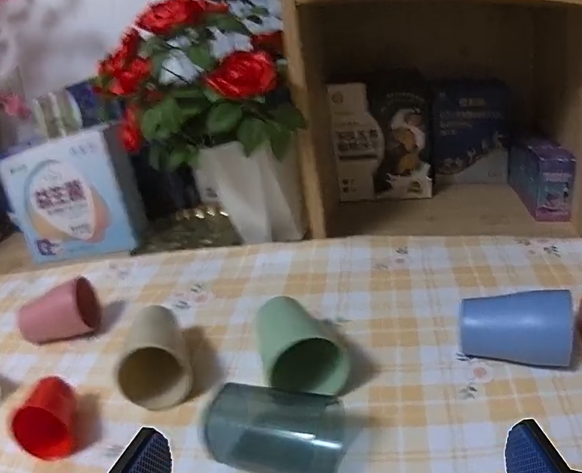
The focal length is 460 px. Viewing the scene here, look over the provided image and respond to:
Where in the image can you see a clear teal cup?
(279, 434)

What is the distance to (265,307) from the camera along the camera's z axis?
450mm

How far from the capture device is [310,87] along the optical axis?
0.609m

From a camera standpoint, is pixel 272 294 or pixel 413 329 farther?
pixel 272 294

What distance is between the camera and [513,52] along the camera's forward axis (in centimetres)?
78.7

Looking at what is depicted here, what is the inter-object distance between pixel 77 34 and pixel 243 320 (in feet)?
2.835

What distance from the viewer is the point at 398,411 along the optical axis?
1.186ft

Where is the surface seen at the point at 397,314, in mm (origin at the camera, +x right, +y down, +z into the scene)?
(116, 84, 488)

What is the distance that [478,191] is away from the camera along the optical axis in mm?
834

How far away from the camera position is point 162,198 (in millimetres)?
933

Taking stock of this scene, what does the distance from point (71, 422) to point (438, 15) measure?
0.880 metres

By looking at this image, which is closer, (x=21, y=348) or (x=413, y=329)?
(x=413, y=329)

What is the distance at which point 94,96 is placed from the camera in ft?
2.711

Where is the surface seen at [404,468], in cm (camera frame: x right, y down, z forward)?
(8.5, 17.3, 30.7)

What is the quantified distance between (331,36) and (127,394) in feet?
2.444

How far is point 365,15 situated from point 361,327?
63.9 cm

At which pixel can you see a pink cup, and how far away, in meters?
[60,312], 0.514 meters

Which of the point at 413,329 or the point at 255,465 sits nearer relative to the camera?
the point at 255,465

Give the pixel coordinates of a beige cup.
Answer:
[157, 359]

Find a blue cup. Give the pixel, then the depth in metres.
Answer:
(517, 329), 0.364 metres

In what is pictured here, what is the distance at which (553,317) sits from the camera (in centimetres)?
34.5

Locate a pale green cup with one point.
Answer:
[301, 351]

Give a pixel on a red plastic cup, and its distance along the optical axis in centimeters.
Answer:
(45,418), 38.4 centimeters
